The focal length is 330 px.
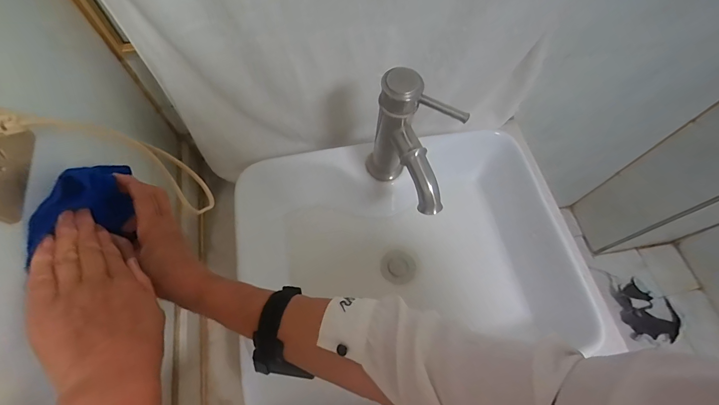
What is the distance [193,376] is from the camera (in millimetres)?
489

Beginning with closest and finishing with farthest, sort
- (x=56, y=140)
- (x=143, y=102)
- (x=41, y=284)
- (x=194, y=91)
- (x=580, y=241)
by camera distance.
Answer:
(x=41, y=284) < (x=56, y=140) < (x=194, y=91) < (x=143, y=102) < (x=580, y=241)

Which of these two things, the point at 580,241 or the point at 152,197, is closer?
the point at 152,197

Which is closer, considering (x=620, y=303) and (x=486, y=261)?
(x=486, y=261)

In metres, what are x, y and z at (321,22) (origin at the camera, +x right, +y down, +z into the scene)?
(-0.048, -0.229, 0.423)

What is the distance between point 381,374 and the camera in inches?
11.73

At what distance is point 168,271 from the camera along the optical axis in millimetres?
334

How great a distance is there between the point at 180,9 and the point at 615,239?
1.52 m

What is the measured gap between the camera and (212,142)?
0.55 metres

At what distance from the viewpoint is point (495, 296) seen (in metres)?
0.56

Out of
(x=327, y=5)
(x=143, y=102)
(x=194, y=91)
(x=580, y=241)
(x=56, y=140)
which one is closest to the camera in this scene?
(x=56, y=140)

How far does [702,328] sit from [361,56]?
157.7cm

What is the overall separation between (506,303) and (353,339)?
0.35 m

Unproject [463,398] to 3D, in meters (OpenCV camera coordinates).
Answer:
(0.077, 0.145, 0.246)

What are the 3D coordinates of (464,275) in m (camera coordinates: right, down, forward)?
(0.186, 0.129, 0.585)

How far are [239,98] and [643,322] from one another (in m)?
1.55

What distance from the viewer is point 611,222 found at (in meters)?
1.24

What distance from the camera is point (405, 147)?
413 mm

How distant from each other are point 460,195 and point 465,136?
10.5 centimetres

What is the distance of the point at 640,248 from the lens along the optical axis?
1347 mm

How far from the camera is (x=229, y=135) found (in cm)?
56.2

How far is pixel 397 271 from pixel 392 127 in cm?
26.9
